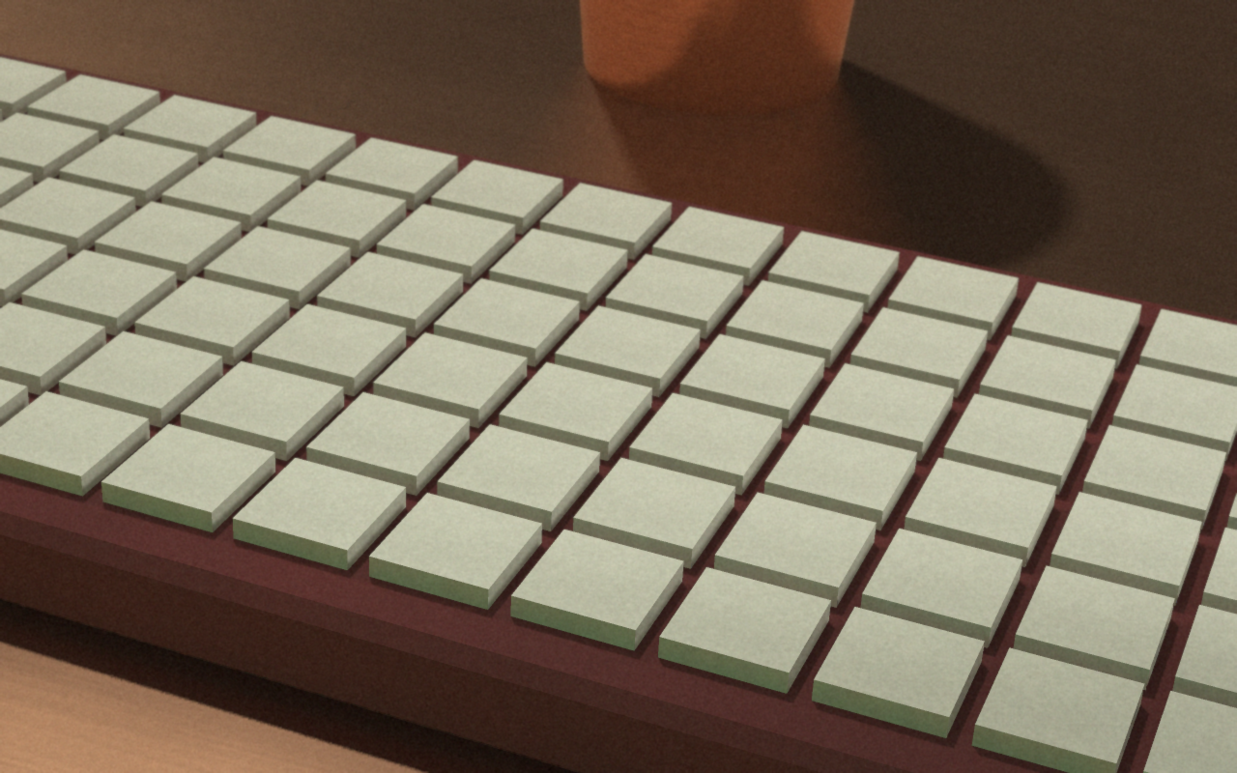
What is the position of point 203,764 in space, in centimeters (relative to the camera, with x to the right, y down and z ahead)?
(-4.9, 4.5, 27.7)

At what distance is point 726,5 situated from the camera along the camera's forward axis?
43.9 centimetres

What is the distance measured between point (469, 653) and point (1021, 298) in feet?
0.409

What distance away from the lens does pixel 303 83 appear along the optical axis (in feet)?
1.496

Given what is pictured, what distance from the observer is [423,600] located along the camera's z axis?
28.4cm

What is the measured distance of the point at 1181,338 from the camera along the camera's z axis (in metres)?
0.346

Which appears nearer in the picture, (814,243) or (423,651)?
(423,651)

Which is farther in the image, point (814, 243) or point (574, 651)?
point (814, 243)

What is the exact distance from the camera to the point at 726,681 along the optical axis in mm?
273

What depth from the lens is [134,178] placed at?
0.376m

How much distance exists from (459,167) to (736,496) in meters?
0.107

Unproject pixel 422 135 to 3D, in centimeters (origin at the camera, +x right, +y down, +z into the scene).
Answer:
(-3.6, -4.7, 43.7)

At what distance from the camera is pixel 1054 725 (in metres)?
0.264

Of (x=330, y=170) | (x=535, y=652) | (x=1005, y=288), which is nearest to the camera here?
(x=535, y=652)

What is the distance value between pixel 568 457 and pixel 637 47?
0.160 m

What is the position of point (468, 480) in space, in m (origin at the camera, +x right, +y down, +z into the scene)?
(-0.019, 0.012, 0.302)

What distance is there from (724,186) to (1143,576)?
0.153 m

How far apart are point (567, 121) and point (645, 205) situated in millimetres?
75

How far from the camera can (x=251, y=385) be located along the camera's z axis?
32.1 cm

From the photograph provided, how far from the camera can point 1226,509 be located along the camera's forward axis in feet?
1.020

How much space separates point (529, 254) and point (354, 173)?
0.039 m

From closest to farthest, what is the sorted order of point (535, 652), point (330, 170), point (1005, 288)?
point (535, 652), point (1005, 288), point (330, 170)
